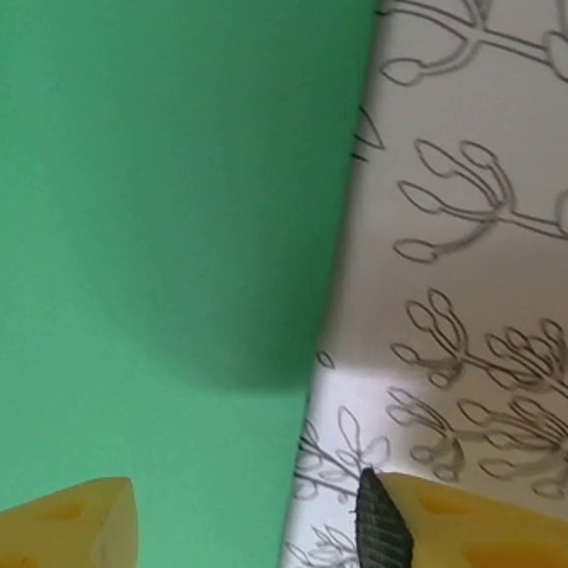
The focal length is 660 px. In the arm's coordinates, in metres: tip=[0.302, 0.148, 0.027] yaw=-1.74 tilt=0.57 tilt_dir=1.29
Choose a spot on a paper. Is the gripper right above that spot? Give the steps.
Paper: at (550, 336)
Where the gripper would land: (310, 434)
Error right in the picture ≈ 0.033 m
Error up in the picture ≈ 0.027 m
Picture right, in the arm's axes = (cos(yaw), sin(yaw)) = (cos(-1.74), sin(-1.74)) = (-0.168, -0.986)
Picture up, in the arm's axes = (-sin(yaw), cos(yaw)) = (0.986, -0.168)
Move = error right × picture right + error up × picture up = 0.033 × (-0.168, -0.986) + 0.027 × (0.986, -0.168) = (0.021, -0.037) m
New position = tip + move = (0.302, 0.148) + (0.021, -0.037) = (0.323, 0.111) m
Length of the move = √(0.021² + (-0.037)²) = 0.043 m
Lined up (within 0.02 m)? 0.043 ≥ 0.02, so no
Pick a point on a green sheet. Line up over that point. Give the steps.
Green sheet: at (140, 26)
Where the gripper would land: (310, 434)
Error right in the picture ≈ -0.027 m
Error up in the picture ≈ 0.063 m
Picture right, in the arm's axes = (cos(yaw), sin(yaw)) = (cos(-1.74), sin(-1.74)) = (-0.168, -0.986)
Picture up, in the arm's axes = (-sin(yaw), cos(yaw)) = (0.986, -0.168)
Move = error right × picture right + error up × picture up = -0.027 × (-0.168, -0.986) + 0.063 × (0.986, -0.168) = (0.067, 0.016) m
New position = tip + move = (0.302, 0.148) + (0.067, 0.016) = (0.369, 0.164) m
Length of the move = √(0.067² + 0.016²) = 0.069 m
Lined up before moving (within 0.02 m)? 0.069 ≥ 0.02, so no
